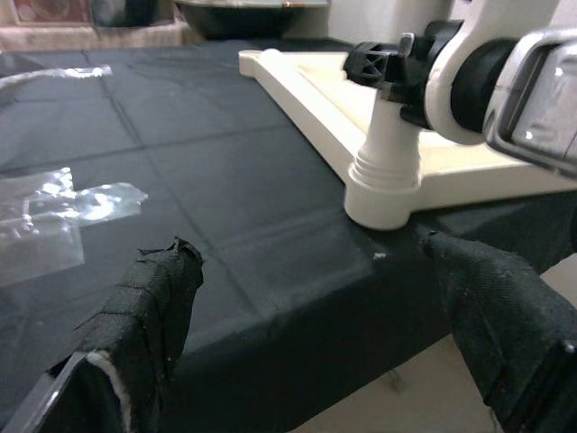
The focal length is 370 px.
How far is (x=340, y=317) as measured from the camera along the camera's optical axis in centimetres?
24.7

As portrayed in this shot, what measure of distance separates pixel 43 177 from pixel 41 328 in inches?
7.29

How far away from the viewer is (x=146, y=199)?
0.323 m

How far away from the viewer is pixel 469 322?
0.267 feet

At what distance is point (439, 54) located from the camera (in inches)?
7.71

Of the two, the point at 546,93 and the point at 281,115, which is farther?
the point at 281,115

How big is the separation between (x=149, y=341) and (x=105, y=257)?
0.217 m

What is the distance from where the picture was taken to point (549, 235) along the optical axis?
1.303ft

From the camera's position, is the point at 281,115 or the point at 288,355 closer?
the point at 288,355

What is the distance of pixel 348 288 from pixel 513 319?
0.599 feet

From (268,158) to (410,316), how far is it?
0.215 m

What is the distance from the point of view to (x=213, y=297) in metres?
0.235

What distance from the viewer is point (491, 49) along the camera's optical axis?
0.176 m

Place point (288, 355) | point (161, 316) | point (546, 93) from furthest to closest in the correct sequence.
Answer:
point (288, 355) > point (546, 93) > point (161, 316)

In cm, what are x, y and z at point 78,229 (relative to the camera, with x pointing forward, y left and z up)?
(28.5, 16.2, -1.4)

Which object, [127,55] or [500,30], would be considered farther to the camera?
[127,55]

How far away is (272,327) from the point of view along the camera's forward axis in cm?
22.1

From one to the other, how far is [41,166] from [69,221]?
11.1 centimetres

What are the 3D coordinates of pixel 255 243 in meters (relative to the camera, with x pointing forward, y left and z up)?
(0.281, 0.025, -0.024)

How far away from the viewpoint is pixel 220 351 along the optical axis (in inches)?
8.06

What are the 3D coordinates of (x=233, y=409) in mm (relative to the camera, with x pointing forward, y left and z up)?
(223, 34, -121)

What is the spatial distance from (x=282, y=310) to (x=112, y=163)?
0.828 feet

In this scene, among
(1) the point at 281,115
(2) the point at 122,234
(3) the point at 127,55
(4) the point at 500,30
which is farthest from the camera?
(3) the point at 127,55
